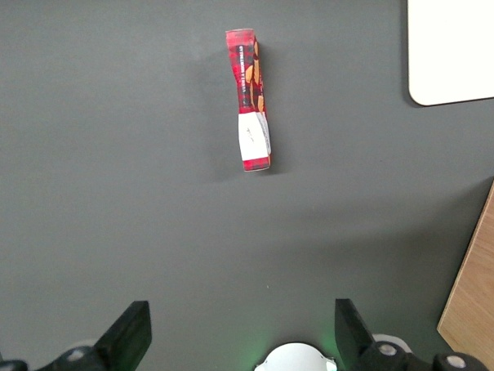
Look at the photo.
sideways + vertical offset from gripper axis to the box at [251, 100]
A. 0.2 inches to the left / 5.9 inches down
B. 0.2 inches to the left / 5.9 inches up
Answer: B.
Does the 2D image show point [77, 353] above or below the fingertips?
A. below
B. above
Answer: A.
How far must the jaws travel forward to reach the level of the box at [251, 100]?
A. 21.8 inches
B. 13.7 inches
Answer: B.
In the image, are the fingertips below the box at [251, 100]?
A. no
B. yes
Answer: B.
